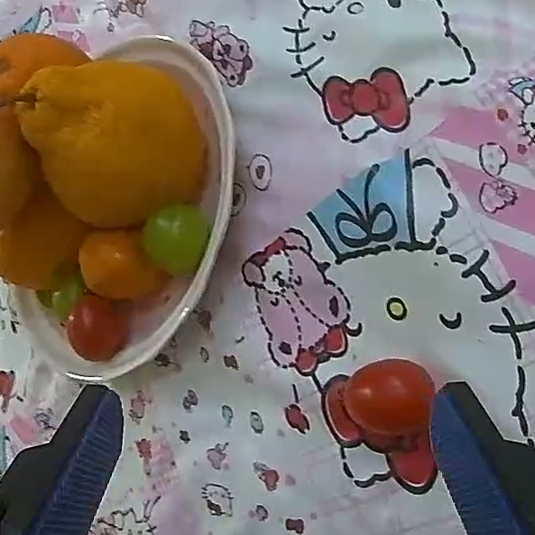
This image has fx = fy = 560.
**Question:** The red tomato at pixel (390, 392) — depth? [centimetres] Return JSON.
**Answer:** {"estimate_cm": 19.1}

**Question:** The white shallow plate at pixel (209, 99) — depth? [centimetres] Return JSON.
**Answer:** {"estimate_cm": 27.0}

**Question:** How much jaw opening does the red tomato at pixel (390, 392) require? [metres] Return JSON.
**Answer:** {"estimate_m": 0.033}

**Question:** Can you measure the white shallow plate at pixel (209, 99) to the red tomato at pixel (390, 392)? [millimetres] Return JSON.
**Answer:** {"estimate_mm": 166}

